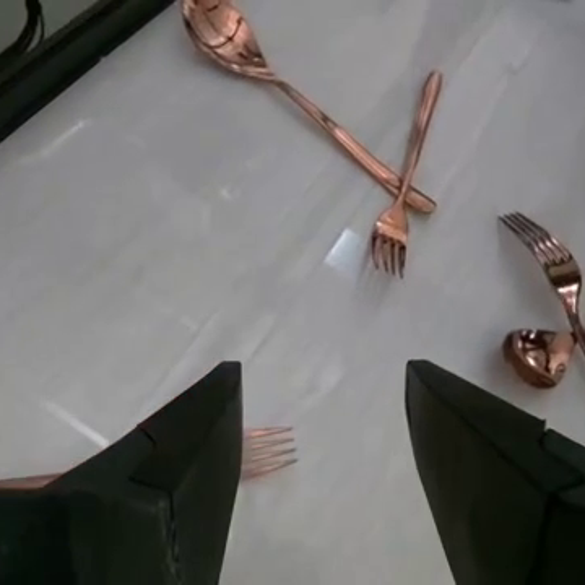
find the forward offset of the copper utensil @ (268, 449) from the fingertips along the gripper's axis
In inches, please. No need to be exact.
5 inches
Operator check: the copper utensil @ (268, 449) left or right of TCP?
left
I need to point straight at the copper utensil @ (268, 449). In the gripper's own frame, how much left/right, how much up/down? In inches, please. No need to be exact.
left by 1 inch and down by 4 inches
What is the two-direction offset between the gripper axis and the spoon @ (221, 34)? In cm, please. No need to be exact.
left by 5 centimeters; up by 10 centimeters
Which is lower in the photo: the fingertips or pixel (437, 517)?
pixel (437, 517)
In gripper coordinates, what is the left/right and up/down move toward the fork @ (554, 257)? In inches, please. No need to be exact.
right by 6 inches; down by 1 inch
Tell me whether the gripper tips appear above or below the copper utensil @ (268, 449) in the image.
above
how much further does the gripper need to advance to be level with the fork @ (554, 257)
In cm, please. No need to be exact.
20 centimeters
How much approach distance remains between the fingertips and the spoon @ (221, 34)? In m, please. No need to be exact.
0.27 meters
